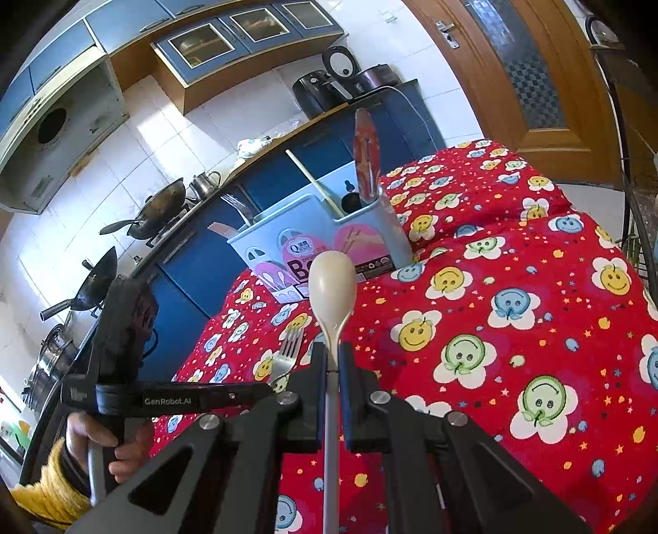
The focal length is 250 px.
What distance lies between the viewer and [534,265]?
5.72 inches

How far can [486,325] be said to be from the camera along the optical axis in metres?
0.142

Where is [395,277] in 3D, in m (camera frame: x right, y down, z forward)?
(0.063, -0.008, 0.237)

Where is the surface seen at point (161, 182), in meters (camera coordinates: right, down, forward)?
(-0.863, -0.524, 0.999)

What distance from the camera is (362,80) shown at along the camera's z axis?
108.8cm

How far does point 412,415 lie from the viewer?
0.068 metres

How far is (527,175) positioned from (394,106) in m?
1.166

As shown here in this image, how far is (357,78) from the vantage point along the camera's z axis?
1.090 metres

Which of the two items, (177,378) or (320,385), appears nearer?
(320,385)

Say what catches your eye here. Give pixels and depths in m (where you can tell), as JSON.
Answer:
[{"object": "fork", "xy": [287, 353], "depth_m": 0.243}, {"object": "chopstick", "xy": [312, 180], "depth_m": 0.271}, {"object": "wooden door", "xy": [534, 69]}, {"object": "cream spoon", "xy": [332, 283], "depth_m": 0.138}, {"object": "box", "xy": [267, 242], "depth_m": 0.272}, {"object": "red-handled utensil", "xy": [365, 151], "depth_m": 0.173}]

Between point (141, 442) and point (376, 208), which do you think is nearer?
point (141, 442)

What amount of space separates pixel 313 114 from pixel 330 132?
39.6 centimetres

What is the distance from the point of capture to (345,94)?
1.000 metres

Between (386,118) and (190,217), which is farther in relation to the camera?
(386,118)

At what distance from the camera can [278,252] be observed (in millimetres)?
276

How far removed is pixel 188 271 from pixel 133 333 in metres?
0.679

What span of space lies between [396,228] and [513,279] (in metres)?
0.130

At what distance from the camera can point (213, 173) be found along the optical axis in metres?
1.066
